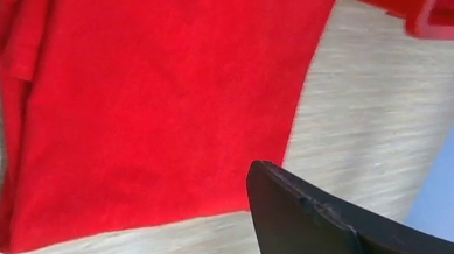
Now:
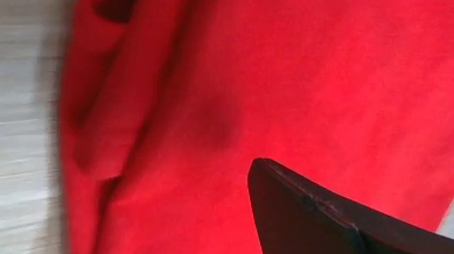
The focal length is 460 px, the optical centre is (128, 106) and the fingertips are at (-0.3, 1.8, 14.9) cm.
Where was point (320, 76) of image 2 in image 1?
[145, 26]
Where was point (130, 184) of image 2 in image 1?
[38, 88]
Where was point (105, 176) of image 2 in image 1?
[22, 77]
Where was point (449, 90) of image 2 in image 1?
[252, 50]
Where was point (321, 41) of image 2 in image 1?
[139, 3]
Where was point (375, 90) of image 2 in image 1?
[190, 40]
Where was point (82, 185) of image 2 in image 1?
[9, 90]
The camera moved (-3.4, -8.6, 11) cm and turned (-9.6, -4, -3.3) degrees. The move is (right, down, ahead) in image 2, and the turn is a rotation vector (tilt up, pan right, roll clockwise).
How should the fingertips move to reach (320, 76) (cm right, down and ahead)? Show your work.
In image 1: (145, 26)
Lens distortion: small
Without the rotation = (145, 26) rotated by (9.6, 4, 3.3) degrees = (186, -55)
Parallax in x = 186 - 320 = -134 px
Pixels from centre = 186 - 128 = 58 px
Depth = (focal length * move right - pixels from centre * move ahead) / parallax = (460 * (-3.4) - 58 * 11) / (-134) = (-1564 - 638) / (-134) = -2202 / (-134) = 16.4 cm
Right of the camera = (x - centre x) * depth / focal length = (320 - 128) * 16.4 / 460 = 6.8 cm
Down from the camera = (y - centre y) * depth / focal length = (76 - 106) * 16.4 / 460 = -1.1 cm
Offset = (right, down, depth) - fingertips = (6.8, -1.1, 16.4) - (-0.3, 1.8, 14.9) = (7.1, -2.9, 1.5) cm
Between the fingers? no
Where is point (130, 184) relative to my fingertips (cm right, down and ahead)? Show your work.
In image 1: (38, 88)
Lens distortion: small
Without the rotation = (38, 88) rotated by (9.6, 4, 3.3) degrees = (73, 6)
Parallax in y = 6 - 184 = -178 px
Pixels from centre = 6 - 106 = -100 px
Depth = (focal length * move down - pixels from centre * move ahead) / parallax = (460 * (-8.6) - (-100) * 11) / (-178) = (-3956 - (-1100)) / (-178) = -2856 / (-178) = 16.0 cm
Right of the camera = (x - centre x) * depth / focal length = (130 - 128) * 16.0 / 460 = 0.1 cm
Down from the camera = (y - centre y) * depth / focal length = (184 - 106) * 16.0 / 460 = 2.7 cm
Offset = (right, down, depth) - fingertips = (0.1, 2.7, 16.0) - (-0.3, 1.8, 14.9) = (0.4, 0.9, 1.1) cm
Between the fingers? maybe
